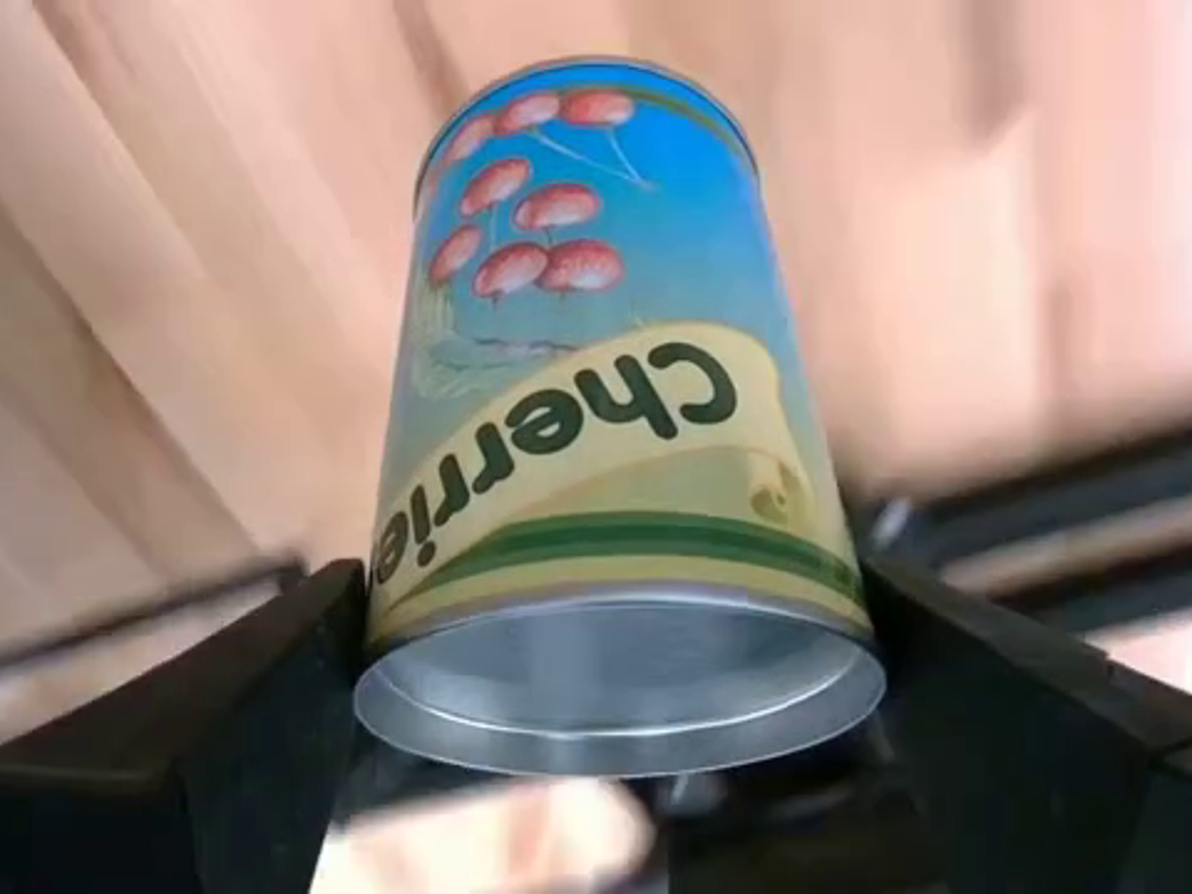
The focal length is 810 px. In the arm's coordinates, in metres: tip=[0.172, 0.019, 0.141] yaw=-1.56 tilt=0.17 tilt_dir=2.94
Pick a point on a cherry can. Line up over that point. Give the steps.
Cherry can: at (609, 473)
Where the gripper would land: (600, 254)
Gap right in the image ~ -0.004 m
Gap up in the image ~ 0.023 m, ignoring height (the point only appears below the landing spot because of the viewpoint)
Image right, in the arm's axes = (cos(yaw), sin(yaw)) = (cos(-1.56), sin(-1.56)) = (0.011, -1.000)
Image up, in the arm's axes = (-sin(yaw), cos(yaw)) = (1.000, 0.011)
Move = gap right * image right + gap up * image up = -0.004 * (0.011, -1.000) + 0.023 * (1.000, 0.011) = (0.023, 0.004) m
Target = tip + move = (0.172, 0.019) + (0.023, 0.004) = (0.195, 0.023) m
Length of the move = sqrt(0.023**2 + 0.004**2) = 0.023 m
Lined up before the move (within 0.02 m)? 0.023 >= 0.02, so no
